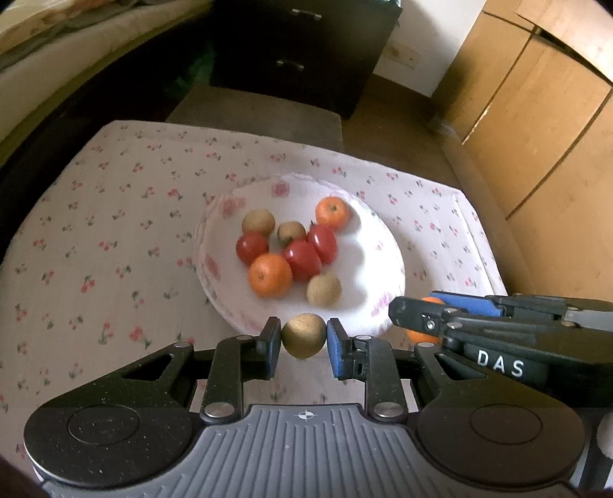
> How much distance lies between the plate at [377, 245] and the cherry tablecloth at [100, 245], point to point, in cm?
It's about 27.0 cm.
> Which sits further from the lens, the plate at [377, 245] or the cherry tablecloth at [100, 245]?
It's the plate.
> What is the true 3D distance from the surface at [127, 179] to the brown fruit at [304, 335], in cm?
Roughly 26.5 cm.
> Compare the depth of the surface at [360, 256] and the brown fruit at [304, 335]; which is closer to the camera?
It looks like the brown fruit at [304, 335] is nearer.
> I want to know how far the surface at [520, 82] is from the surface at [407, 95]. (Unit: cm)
Approximately 65.1 cm.
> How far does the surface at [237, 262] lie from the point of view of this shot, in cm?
About 24.0 cm.
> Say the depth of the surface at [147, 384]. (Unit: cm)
It's roughly 6.5 cm from the lens.
